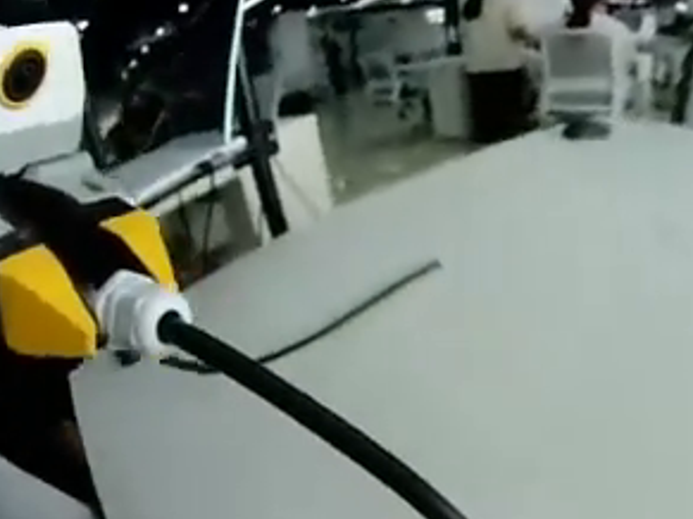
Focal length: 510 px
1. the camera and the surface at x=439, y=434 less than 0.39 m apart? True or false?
True
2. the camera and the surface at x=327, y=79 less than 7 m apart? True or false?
True
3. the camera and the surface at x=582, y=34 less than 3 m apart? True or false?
True
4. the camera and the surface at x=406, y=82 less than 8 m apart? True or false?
True
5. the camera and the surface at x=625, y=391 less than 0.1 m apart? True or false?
False
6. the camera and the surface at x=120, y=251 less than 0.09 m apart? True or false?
False
